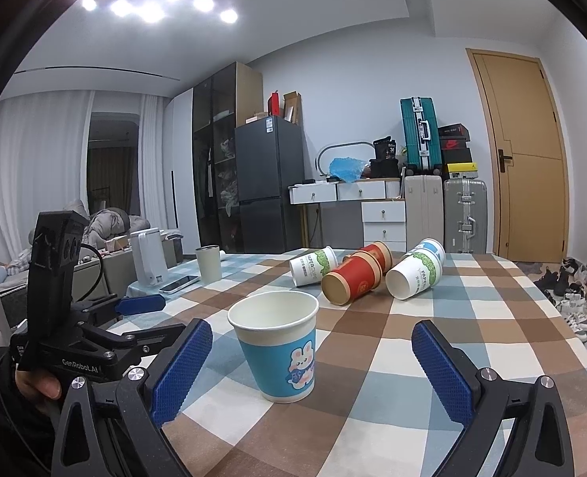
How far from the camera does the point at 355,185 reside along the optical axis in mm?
1857

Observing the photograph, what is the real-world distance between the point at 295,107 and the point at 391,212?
5.341 feet

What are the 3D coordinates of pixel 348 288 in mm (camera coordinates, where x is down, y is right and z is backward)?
(74, 82, -347)

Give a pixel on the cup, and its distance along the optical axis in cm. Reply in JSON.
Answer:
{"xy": [279, 346], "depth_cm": 15.8}

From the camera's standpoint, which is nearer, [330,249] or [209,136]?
[330,249]

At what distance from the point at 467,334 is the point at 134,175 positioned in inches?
204.75

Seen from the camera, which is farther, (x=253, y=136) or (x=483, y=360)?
(x=253, y=136)

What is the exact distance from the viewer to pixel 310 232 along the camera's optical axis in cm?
254.3

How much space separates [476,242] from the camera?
1411 mm

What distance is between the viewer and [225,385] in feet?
0.655

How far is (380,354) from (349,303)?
0.145 m

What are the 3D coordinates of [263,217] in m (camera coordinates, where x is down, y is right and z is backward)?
(-0.200, -0.286, -2.294)

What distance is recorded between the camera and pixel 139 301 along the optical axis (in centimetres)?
21.7

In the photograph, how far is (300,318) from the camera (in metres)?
0.201

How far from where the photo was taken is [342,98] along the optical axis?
2.202m

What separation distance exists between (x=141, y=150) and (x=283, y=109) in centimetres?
201.0

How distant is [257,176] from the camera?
2261mm

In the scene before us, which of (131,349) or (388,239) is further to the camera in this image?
(388,239)
